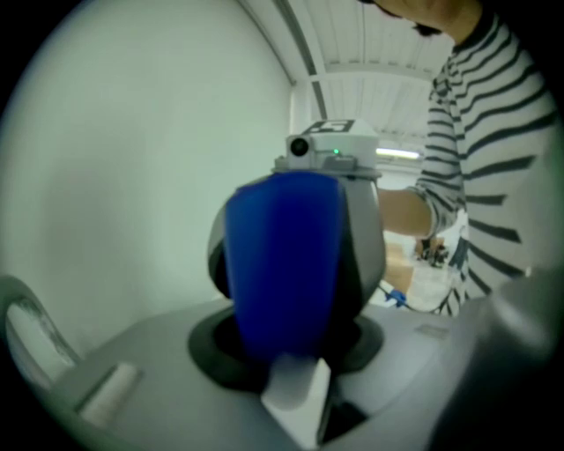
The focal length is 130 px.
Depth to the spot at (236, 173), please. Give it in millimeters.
582
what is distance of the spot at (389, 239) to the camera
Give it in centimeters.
187.7
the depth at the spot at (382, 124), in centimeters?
180.2
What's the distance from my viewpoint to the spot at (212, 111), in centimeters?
39.6
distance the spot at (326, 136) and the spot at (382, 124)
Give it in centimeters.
307.8
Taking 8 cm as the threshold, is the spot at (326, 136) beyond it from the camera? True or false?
True.
